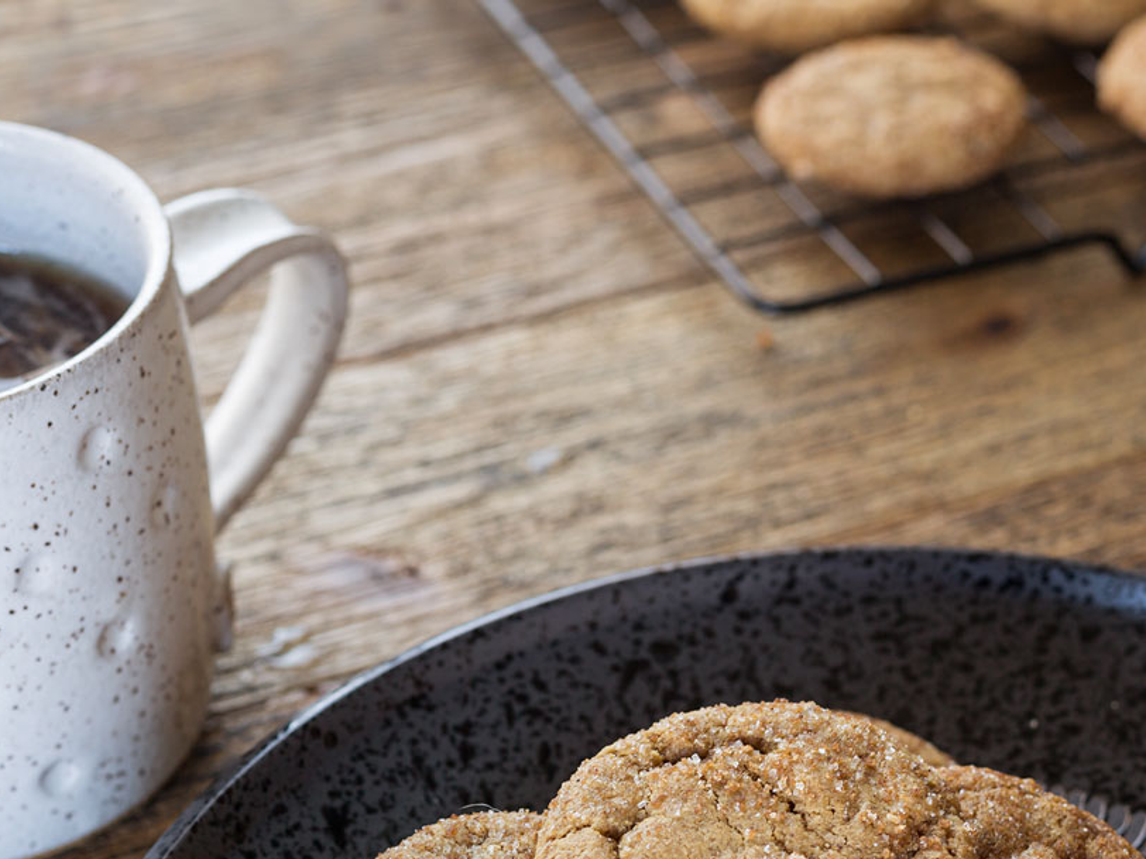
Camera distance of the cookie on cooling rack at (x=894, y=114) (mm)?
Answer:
About 622 millimetres
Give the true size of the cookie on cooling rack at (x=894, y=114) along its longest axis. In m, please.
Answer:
About 0.061 metres
